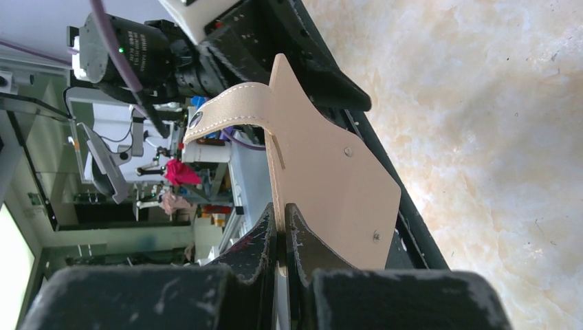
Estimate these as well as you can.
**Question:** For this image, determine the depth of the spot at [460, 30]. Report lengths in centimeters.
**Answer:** Around 29.0cm.

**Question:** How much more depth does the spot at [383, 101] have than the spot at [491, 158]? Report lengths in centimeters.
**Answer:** About 12.5cm.

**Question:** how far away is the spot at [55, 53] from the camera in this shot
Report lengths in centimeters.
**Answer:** About 68.1cm from the camera.

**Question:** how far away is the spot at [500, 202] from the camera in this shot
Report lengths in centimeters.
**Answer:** Maybe 25.1cm.

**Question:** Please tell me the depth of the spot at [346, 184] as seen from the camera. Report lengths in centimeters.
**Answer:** Approximately 19.4cm.

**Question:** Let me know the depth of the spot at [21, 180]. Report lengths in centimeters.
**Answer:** It's roughly 386.7cm from the lens.

